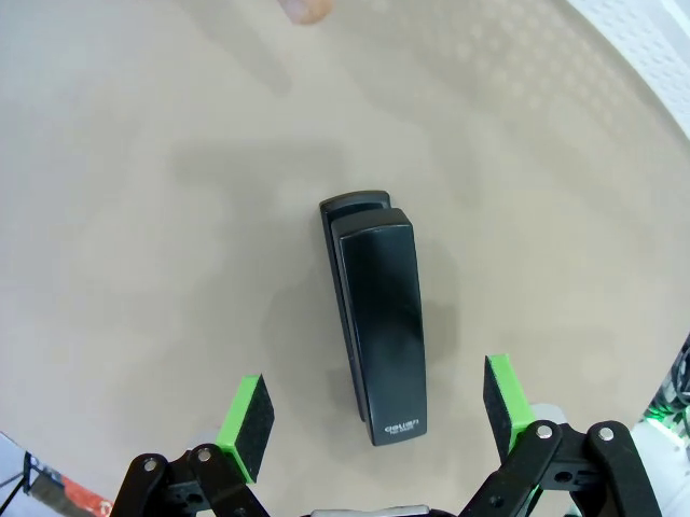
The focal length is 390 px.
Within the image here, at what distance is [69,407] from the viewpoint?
0.618ft

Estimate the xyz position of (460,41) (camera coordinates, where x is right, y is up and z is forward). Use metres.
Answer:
(0.059, 0.115, 0.173)

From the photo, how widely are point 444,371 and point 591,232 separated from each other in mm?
123

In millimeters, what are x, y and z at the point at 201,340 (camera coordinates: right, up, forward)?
(-75, -39, 190)

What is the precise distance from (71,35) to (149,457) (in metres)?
0.206

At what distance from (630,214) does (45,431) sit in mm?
413

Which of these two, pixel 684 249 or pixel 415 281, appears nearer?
pixel 415 281

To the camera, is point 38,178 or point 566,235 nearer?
point 38,178

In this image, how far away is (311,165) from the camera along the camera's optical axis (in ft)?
0.585

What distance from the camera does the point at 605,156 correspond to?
196 mm

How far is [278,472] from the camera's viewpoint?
213 millimetres

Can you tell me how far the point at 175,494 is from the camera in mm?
89

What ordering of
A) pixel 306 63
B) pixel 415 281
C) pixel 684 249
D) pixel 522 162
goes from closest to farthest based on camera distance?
pixel 415 281
pixel 306 63
pixel 522 162
pixel 684 249

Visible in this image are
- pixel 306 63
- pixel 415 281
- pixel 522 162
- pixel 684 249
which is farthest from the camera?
pixel 684 249

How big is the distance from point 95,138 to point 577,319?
0.294m

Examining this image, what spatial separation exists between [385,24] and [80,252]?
0.194 metres

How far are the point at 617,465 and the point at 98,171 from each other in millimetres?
233

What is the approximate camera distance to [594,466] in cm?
7.8

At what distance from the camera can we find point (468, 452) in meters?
0.228

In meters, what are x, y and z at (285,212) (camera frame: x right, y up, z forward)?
(-0.029, 0.025, 0.182)

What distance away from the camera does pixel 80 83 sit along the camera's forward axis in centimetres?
15.3

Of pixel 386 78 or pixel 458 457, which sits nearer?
pixel 386 78

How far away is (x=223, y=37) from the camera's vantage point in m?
0.159
